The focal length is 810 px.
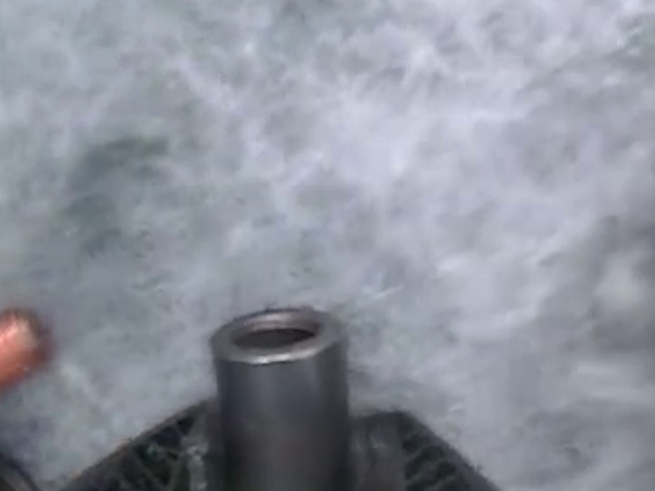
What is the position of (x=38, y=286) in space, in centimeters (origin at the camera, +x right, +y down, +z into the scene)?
(-4.2, 0.6, 11.6)

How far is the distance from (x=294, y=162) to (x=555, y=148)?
3.8 cm

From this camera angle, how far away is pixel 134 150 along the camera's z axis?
115 millimetres

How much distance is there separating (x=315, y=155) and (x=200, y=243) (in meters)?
0.02

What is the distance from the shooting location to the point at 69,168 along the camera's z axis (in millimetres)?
114

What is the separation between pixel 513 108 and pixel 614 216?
0.071 ft

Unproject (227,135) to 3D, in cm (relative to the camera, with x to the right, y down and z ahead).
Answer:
(-1.4, -1.6, 11.6)

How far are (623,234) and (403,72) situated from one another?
0.04 m

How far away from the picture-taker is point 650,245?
0.397 ft

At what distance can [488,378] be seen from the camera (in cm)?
12.3

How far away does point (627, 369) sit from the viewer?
0.406 feet

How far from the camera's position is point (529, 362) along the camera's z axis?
0.12 m

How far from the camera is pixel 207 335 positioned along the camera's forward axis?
120mm

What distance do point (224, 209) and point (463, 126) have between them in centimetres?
3.6

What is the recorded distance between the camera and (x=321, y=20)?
0.377 feet

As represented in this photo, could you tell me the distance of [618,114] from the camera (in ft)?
0.39

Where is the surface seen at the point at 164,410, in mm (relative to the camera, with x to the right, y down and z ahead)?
(-25, 25, 121)
